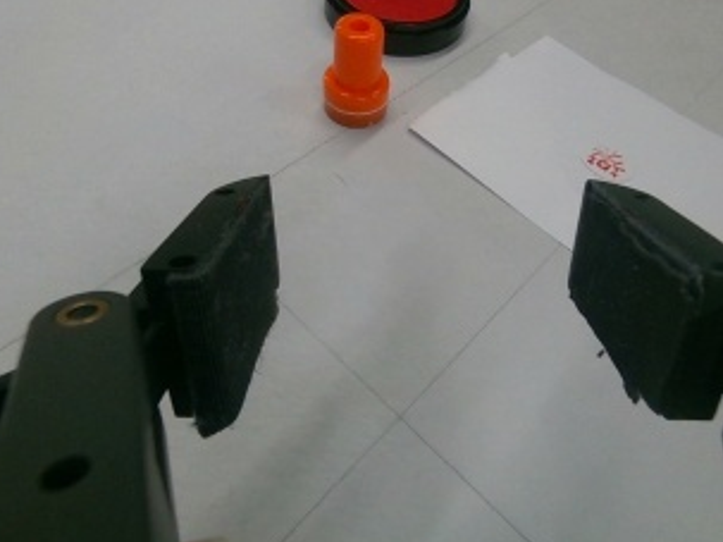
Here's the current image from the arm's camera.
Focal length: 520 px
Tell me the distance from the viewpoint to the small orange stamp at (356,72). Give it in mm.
189 mm

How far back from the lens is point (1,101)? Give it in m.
0.199 m

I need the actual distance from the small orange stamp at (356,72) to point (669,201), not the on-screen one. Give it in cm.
13.1 cm

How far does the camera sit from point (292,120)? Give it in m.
0.204 m

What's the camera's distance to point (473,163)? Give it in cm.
19.8 cm

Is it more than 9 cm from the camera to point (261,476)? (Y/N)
Y

